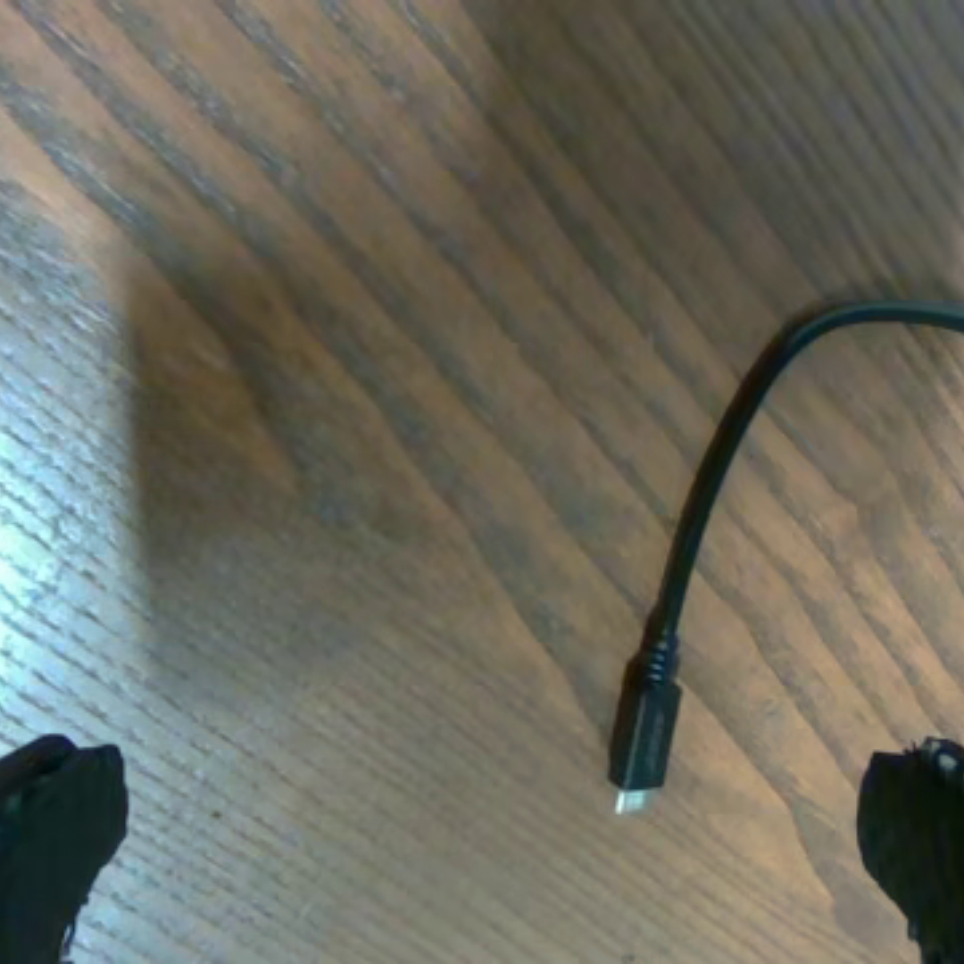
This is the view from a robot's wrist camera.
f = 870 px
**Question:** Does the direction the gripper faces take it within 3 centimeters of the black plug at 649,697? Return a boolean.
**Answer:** False

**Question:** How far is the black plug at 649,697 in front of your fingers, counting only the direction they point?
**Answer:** ~65 millimeters.

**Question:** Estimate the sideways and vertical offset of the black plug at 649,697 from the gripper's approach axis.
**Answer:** 31 millimeters right; 42 millimeters down.

